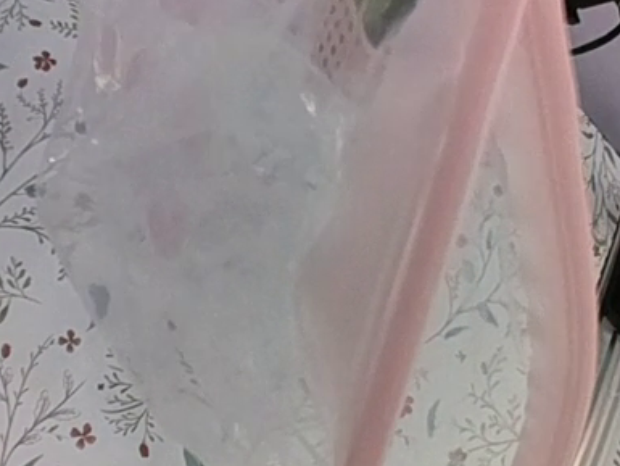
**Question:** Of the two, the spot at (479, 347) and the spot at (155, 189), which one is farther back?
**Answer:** The spot at (479, 347)

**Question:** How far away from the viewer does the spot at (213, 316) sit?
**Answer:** About 31.2 cm

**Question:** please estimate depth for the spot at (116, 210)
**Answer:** About 32.4 cm

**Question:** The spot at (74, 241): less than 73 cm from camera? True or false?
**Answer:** True

